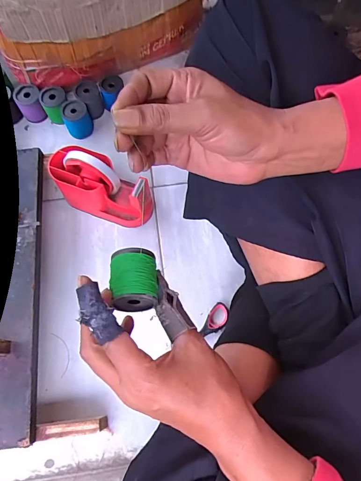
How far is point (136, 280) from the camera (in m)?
0.304
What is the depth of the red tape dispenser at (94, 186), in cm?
51.4
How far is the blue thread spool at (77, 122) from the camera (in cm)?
59.5
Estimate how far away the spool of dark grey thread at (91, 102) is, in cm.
60.1
